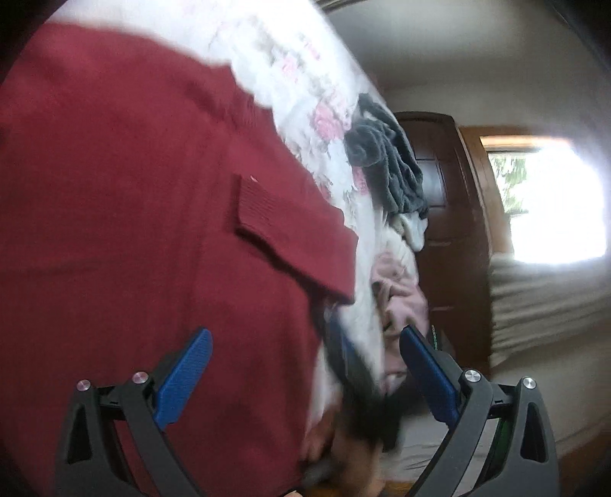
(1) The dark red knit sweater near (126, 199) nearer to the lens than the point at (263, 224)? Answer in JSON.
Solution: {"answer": true}
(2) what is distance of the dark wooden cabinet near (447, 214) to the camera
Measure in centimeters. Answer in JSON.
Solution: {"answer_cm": 110.9}
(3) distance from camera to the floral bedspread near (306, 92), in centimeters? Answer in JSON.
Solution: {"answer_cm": 46.6}
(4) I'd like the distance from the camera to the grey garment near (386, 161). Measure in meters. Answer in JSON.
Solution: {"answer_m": 0.710}
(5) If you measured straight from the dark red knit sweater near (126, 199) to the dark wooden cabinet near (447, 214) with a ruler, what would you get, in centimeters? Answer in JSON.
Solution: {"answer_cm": 135.7}
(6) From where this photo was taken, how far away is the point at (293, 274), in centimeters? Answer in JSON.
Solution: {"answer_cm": 33.7}
